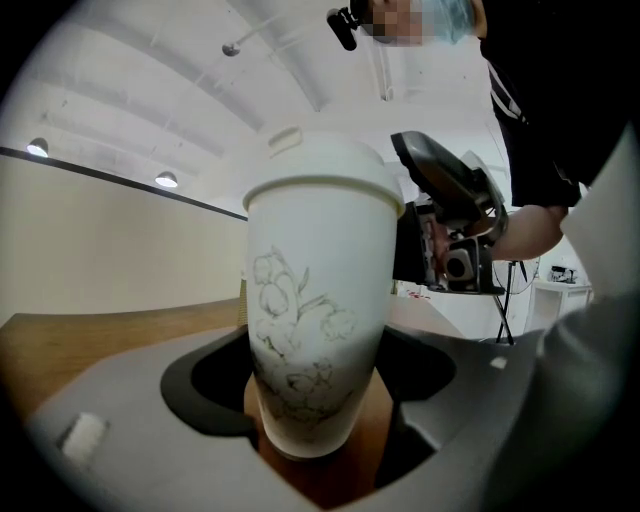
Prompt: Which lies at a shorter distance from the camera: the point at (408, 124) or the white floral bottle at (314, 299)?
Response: I'd say the white floral bottle at (314, 299).

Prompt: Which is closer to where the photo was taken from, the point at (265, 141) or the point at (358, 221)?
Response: The point at (358, 221).

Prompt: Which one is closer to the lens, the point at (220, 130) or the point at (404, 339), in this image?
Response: The point at (404, 339) is the nearer one.

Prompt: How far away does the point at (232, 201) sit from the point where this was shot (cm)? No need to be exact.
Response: About 308 centimeters from the camera.

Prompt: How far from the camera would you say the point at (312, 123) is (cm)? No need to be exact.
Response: Around 222 centimeters.

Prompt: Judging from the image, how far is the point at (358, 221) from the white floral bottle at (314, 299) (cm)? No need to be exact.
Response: Just about 4 centimeters.

